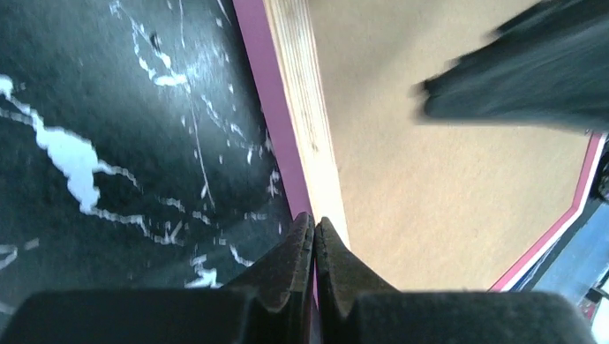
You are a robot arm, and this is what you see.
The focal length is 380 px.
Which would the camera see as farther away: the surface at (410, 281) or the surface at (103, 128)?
The surface at (410, 281)

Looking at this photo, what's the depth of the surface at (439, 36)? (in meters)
About 0.173 m

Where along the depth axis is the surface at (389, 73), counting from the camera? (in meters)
About 0.163 m

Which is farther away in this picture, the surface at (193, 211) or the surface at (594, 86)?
The surface at (193, 211)

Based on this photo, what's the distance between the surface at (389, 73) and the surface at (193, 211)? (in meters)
About 0.098 m

